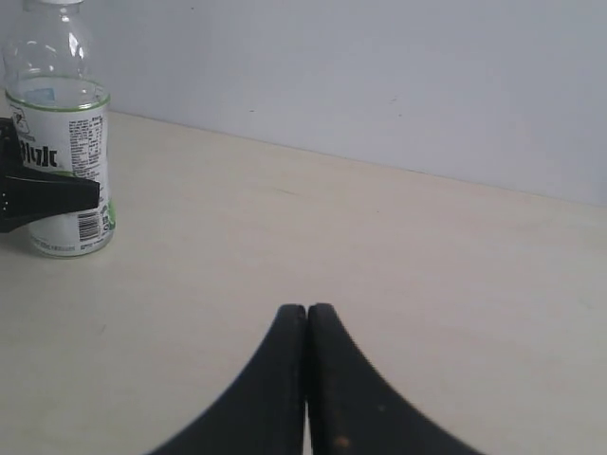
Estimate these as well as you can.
From the camera's point of view, is the spot at pixel (432,242) or the spot at pixel (377,141) farther away?
Answer:
the spot at pixel (377,141)
Say the depth of the spot at pixel (473,63). Measure in inches.
Answer:
~23.2 inches
I'd like to know the distance between the spot at pixel (251,104) and the spot at pixel (377,141). Measure in inches.
Answer:
~7.3 inches
How far away does the spot at pixel (432,135) sit from the point where this was shot in inches?
Answer:
~25.4 inches
